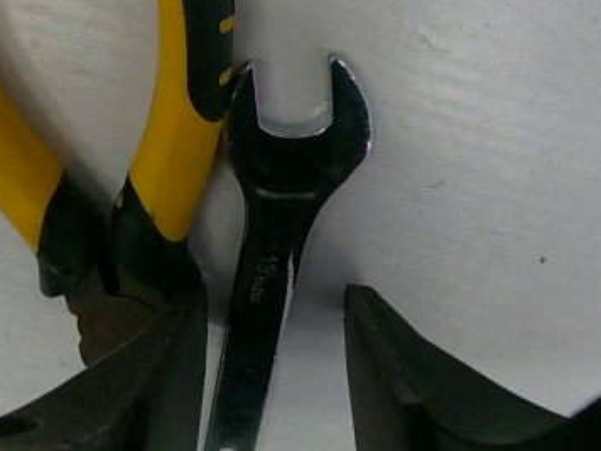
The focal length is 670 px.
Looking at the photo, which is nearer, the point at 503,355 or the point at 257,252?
the point at 257,252

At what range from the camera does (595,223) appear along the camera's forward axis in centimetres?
14.1

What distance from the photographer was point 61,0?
0.369 feet

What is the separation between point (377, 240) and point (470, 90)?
37 mm

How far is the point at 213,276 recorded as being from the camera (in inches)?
5.73

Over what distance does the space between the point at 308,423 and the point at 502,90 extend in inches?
3.78

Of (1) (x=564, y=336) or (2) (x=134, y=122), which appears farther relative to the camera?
(1) (x=564, y=336)

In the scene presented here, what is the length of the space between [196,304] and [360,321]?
0.113 ft

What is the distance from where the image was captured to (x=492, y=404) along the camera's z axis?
8.3 centimetres

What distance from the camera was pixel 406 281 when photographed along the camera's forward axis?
14.8 centimetres

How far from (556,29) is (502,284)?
0.187 ft

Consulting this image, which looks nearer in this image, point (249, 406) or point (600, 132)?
point (600, 132)

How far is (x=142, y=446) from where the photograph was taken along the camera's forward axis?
0.270 feet

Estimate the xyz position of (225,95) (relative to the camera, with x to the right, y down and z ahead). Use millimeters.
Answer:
(-13, -23, 116)

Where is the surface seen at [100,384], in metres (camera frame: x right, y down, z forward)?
(-0.028, 0.022, 0.091)

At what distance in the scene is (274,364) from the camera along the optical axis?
15.6 cm

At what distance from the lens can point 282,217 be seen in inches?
5.20
